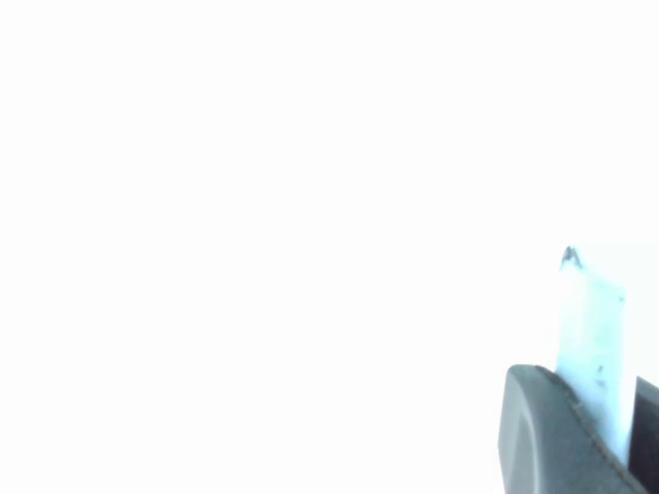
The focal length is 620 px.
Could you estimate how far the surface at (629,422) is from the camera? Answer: Close to 96 mm.
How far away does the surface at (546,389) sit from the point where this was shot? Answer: 98 mm, roughly.
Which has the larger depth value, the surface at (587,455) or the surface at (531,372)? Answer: the surface at (531,372)
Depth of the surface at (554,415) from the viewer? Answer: I'd estimate 90 mm.
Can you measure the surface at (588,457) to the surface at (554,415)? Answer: Approximately 11 mm.
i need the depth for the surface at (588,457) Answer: It's 79 mm away.
